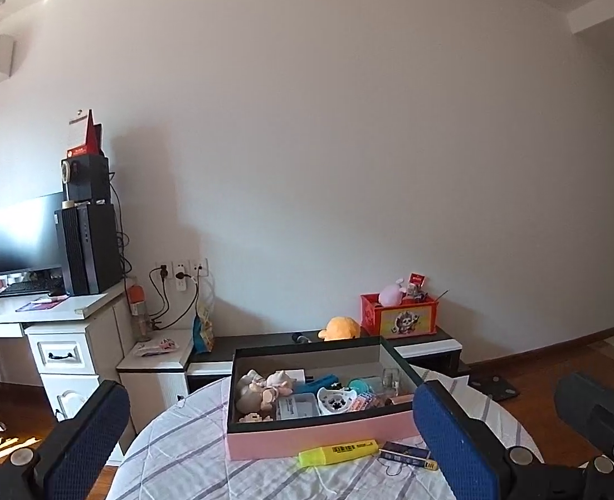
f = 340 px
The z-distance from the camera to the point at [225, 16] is 1.45 metres.
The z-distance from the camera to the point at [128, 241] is 1.50 metres.
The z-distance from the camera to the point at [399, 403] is 0.42 metres.
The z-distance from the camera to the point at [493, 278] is 1.79 metres.
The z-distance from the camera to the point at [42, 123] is 1.37 metres.
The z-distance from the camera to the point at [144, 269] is 1.53 metres.
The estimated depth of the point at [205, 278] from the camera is 1.57 metres.
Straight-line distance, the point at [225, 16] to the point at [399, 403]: 1.84 metres.
